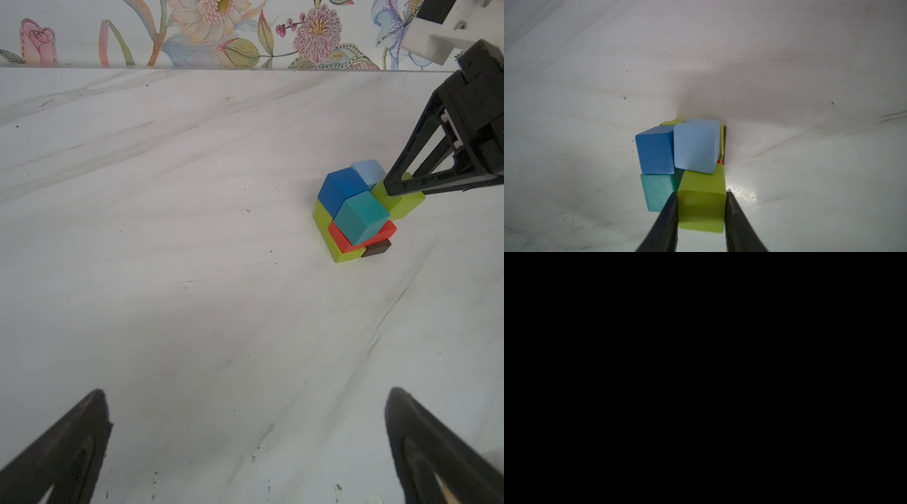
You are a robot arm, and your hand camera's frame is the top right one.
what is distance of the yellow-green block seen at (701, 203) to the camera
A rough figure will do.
I'd estimate 8 centimetres.
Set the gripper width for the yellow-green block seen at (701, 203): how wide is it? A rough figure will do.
I'd say 3 centimetres.
